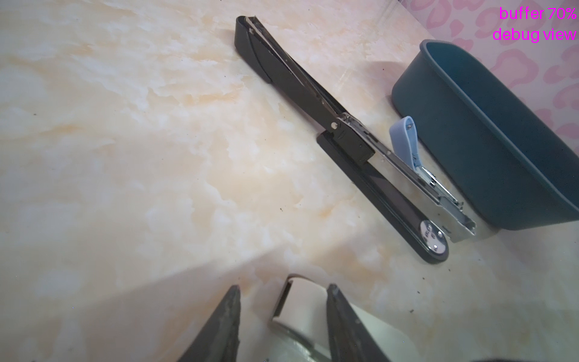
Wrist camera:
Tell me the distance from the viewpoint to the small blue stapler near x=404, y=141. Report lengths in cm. 19.0cm
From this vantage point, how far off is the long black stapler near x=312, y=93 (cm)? 18.6cm
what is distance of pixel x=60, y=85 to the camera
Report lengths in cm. 13.5cm
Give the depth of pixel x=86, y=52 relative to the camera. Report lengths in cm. 15.4cm
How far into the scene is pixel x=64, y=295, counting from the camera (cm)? 9.2cm
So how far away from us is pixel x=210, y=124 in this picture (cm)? 16.4cm
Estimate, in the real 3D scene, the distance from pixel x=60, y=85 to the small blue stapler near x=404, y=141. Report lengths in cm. 27.1cm
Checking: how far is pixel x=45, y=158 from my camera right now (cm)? 11.4cm
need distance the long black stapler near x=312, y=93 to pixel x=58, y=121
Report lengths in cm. 18.3cm
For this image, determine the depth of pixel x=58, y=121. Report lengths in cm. 12.5cm
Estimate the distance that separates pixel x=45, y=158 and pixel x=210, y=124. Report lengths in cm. 9.6cm
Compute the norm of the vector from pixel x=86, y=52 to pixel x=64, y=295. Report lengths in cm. 16.2cm
